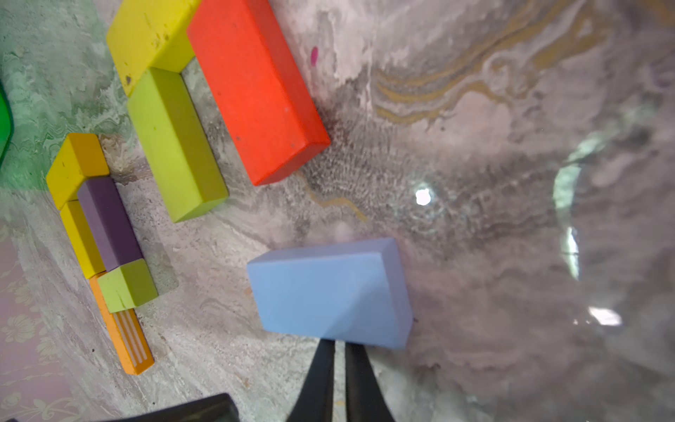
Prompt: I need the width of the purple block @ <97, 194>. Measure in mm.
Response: About 27 mm.

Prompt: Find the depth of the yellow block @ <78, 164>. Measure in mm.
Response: About 164 mm.

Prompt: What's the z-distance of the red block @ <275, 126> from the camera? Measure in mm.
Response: About 75 mm.

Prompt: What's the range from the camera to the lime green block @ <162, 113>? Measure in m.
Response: About 0.104 m.

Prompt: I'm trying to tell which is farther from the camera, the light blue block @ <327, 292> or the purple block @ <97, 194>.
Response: The purple block.

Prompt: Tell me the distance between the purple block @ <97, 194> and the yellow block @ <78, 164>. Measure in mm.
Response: About 21 mm.

